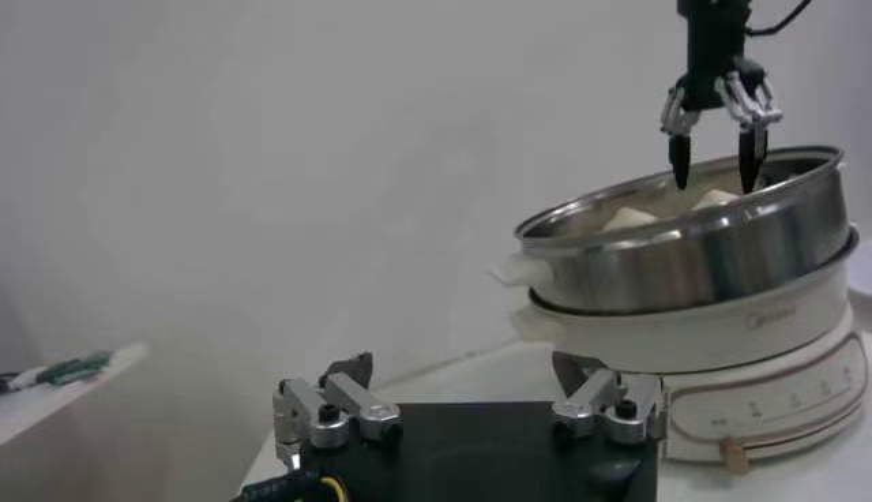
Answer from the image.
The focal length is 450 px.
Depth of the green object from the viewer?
The z-distance from the camera to the green object is 20.6 in.
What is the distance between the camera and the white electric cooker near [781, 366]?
The white electric cooker near [781, 366] sits 13.4 in from the camera.
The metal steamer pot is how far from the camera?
From the lens, the metal steamer pot is about 13.5 in away.
